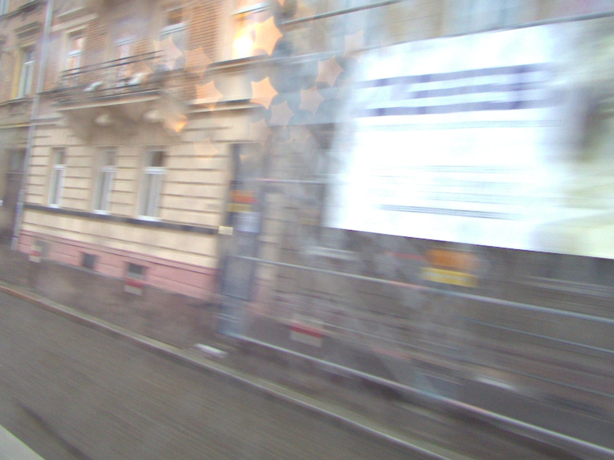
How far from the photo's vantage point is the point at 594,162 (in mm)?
3313

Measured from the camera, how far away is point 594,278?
5734mm

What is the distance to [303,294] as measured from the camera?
22.3ft

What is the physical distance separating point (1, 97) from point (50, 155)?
4.53 m

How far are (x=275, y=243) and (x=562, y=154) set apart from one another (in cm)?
490

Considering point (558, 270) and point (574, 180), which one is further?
point (558, 270)

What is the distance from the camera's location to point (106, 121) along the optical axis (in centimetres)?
915

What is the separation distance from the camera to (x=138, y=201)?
9.73 m

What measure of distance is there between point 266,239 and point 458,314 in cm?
366

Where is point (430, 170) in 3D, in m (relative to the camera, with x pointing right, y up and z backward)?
(1.23, 0.58, -3.89)

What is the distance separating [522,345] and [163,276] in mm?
7259

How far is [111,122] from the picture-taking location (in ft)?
30.5

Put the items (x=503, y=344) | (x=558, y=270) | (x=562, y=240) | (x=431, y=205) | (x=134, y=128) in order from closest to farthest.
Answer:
1. (x=562, y=240)
2. (x=431, y=205)
3. (x=503, y=344)
4. (x=558, y=270)
5. (x=134, y=128)

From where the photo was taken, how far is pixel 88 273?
375 inches

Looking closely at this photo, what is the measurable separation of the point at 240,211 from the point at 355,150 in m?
4.43

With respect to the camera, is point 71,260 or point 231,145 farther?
point 71,260

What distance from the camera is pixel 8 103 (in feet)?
43.1

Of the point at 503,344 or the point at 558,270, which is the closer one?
the point at 503,344

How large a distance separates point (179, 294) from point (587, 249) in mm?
7312

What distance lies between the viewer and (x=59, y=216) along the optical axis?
11195mm

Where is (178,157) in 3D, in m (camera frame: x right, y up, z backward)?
(-3.11, 1.69, -8.99)

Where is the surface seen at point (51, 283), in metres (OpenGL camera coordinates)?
(-5.15, -1.04, -7.32)

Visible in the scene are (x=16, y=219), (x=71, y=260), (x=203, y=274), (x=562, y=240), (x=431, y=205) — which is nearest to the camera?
(x=562, y=240)
